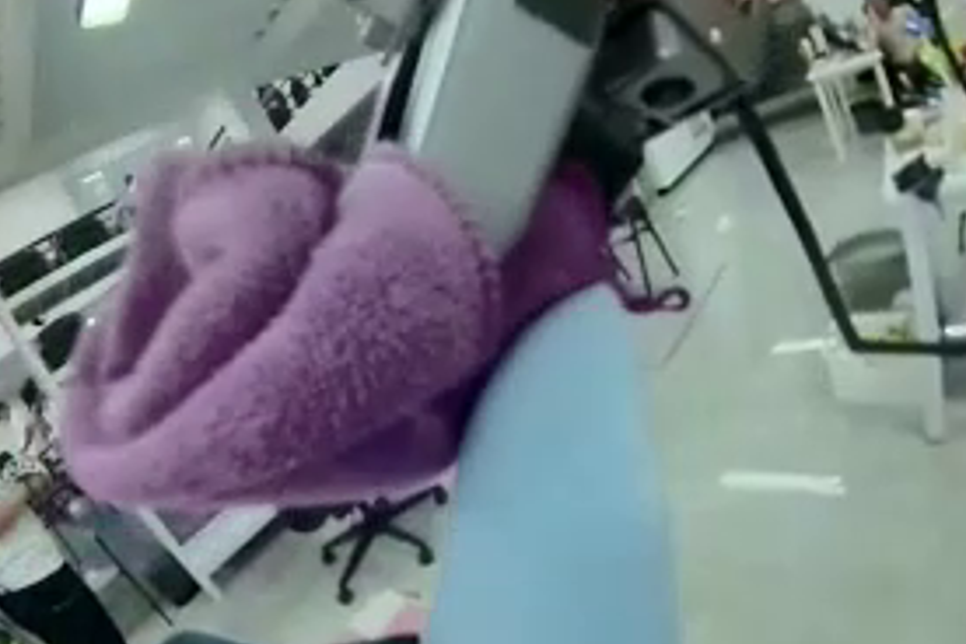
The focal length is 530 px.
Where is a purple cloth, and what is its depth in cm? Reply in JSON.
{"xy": [299, 341], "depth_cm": 8.1}
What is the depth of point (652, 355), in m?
2.285
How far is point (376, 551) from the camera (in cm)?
209.3
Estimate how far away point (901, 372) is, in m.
1.157
